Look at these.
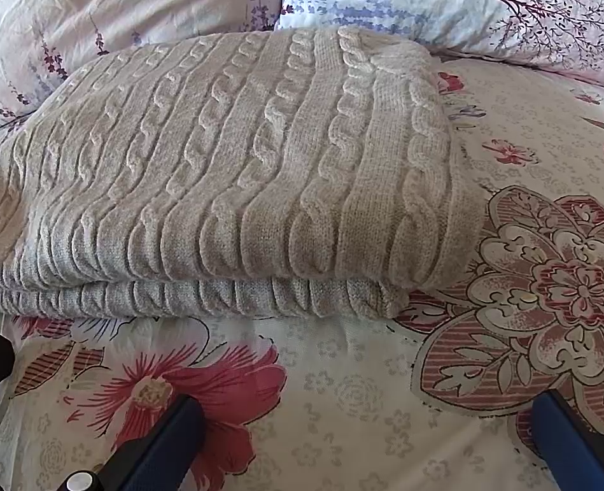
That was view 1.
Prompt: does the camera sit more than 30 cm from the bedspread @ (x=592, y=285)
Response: Nope

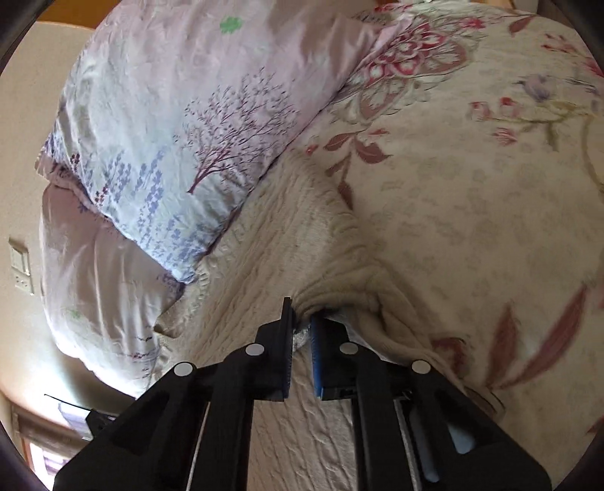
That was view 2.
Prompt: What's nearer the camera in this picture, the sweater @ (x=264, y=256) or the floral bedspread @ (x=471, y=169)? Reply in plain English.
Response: It looks like the floral bedspread is nearer.

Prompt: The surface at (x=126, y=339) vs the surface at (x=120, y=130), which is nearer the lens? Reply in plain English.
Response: The surface at (x=120, y=130) is closer to the camera.

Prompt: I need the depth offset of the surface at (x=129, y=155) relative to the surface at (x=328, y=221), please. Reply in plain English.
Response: 7.0 cm more distance.

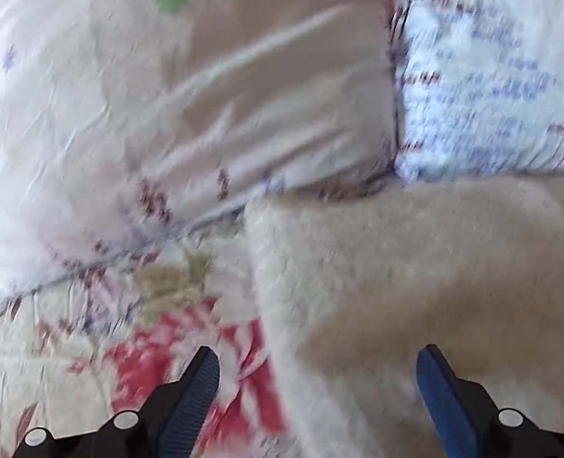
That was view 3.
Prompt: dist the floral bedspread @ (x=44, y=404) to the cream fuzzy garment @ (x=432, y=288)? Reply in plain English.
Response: Close to 24.8 cm.

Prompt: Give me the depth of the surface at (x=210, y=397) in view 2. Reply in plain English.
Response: About 6.5 cm.

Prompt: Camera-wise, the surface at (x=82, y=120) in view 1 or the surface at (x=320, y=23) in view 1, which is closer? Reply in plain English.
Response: The surface at (x=82, y=120) in view 1 is the nearer one.

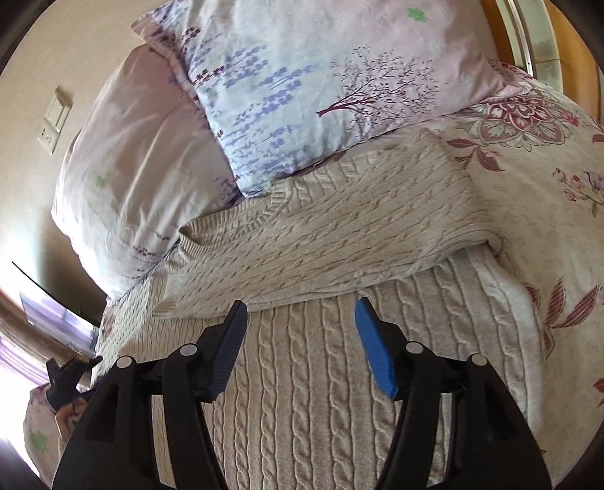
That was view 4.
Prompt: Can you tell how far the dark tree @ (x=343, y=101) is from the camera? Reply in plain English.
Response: Depth: 21.2 cm.

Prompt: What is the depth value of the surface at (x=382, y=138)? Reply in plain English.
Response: 24.2 cm, roughly.

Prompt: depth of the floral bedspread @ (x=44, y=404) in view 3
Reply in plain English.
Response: 16.5 cm or so.

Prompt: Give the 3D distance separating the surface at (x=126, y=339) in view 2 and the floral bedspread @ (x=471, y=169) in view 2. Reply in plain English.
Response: That's roughly 52.3 cm.

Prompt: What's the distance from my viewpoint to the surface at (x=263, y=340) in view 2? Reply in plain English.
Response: The depth is 8.7 cm.

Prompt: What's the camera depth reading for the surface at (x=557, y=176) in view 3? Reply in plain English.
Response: Depth: 28.5 cm.

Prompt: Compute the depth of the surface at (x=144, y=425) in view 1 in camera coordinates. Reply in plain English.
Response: Roughly 11.5 cm.

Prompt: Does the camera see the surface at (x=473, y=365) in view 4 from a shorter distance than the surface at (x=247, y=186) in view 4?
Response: Yep

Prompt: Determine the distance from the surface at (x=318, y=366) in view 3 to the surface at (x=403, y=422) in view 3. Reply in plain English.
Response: Estimated: 3.8 cm.

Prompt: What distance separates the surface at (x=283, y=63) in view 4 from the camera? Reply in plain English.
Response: The camera is 20.0 cm from the surface at (x=283, y=63) in view 4.

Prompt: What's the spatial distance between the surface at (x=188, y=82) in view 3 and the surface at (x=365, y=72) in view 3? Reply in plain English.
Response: My estimate is 15.0 cm.

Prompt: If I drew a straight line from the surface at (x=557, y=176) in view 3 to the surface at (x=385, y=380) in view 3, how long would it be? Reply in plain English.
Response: 34.1 cm or so.

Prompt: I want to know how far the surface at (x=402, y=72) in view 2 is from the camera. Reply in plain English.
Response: Its depth is about 14.3 cm.

